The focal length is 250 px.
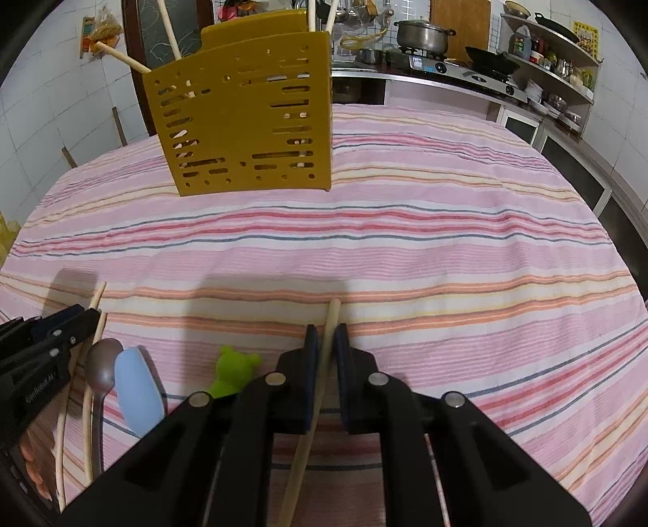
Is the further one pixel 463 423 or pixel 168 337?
pixel 168 337

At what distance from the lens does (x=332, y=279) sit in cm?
14.5

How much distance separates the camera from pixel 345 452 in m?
0.087

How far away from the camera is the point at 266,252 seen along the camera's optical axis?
158mm

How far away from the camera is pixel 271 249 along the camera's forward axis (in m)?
0.159

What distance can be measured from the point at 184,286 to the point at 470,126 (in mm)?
438

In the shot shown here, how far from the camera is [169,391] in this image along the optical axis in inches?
4.00

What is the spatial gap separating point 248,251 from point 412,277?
105 millimetres

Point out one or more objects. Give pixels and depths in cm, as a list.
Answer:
- pink striped cloth [446,243]: 15.9 cm

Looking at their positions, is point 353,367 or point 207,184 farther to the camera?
point 207,184

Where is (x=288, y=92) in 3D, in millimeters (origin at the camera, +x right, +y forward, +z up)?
(-26, 142, 121)

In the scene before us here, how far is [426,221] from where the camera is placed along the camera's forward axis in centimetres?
17.3

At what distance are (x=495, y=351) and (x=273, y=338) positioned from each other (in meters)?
0.123

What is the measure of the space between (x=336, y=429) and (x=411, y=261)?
106 mm

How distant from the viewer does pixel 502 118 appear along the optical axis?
2.639ft

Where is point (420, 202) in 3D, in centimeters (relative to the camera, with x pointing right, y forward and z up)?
(7.7, 18.6, 5.1)

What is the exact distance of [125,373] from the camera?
0.318 ft

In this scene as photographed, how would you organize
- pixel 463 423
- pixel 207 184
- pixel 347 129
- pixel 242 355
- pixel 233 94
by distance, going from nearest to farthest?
1. pixel 463 423
2. pixel 242 355
3. pixel 233 94
4. pixel 207 184
5. pixel 347 129
